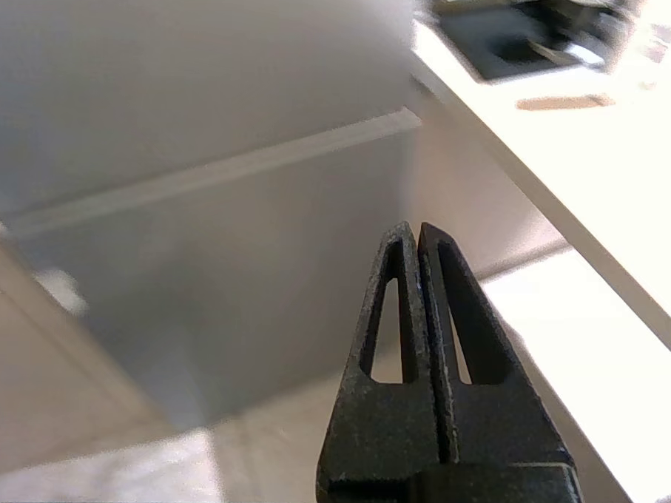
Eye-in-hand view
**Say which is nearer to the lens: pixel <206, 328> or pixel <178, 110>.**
pixel <178, 110>

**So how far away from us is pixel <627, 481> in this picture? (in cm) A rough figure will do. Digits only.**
108

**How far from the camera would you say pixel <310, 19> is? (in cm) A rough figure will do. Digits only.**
60

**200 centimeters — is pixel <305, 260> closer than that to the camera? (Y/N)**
Y

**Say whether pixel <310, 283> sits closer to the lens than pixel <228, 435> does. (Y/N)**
Y

